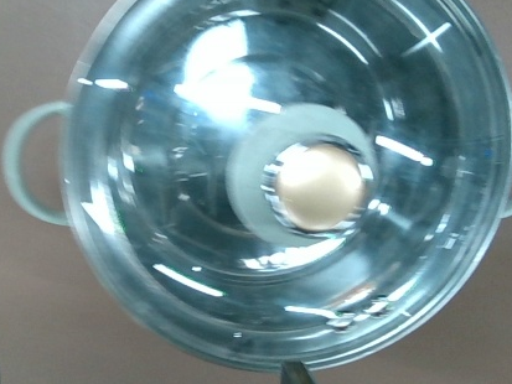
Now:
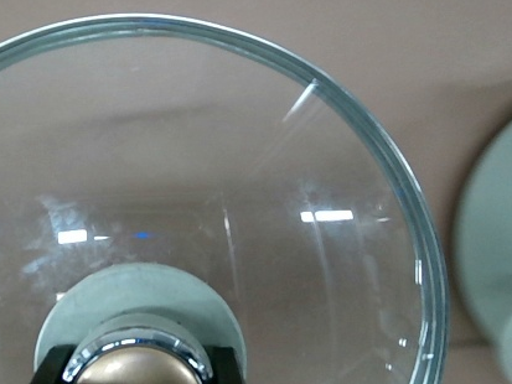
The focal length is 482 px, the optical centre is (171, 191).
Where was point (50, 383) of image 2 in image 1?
on the gripper
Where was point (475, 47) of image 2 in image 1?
out of view
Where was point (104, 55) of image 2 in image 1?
out of view
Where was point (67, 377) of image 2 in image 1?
moved
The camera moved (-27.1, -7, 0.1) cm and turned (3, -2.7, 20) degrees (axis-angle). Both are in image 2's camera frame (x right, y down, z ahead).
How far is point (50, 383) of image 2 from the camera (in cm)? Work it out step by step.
Match in image 1: it moves with the camera, so can't triangulate
Depth by eye ~ 13.5 cm
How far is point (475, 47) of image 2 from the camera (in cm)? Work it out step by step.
Match in image 1: out of view, so can't triangulate
Depth by eye ~ 36.9 cm
